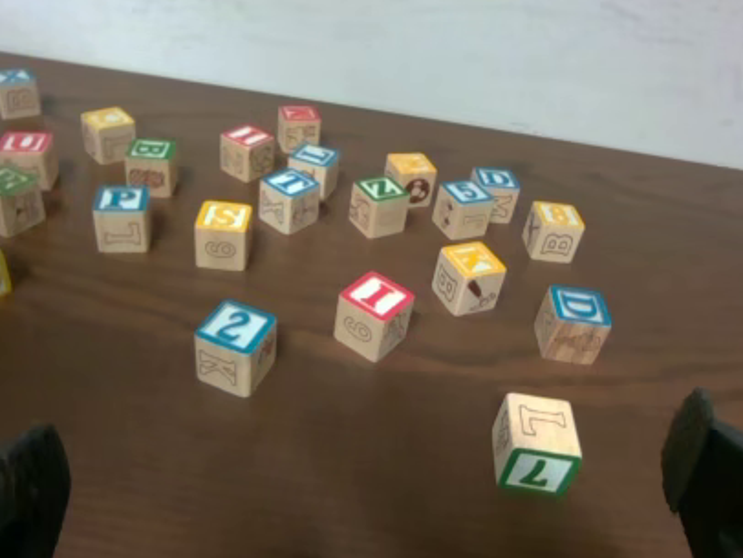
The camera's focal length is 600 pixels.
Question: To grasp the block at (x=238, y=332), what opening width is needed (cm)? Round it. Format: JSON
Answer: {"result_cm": 4}

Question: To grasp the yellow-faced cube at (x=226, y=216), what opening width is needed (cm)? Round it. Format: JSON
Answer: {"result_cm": 3}

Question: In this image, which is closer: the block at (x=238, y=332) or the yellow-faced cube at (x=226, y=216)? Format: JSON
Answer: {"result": "block"}

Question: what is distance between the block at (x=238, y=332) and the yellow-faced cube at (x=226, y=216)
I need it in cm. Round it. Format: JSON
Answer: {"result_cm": 10}

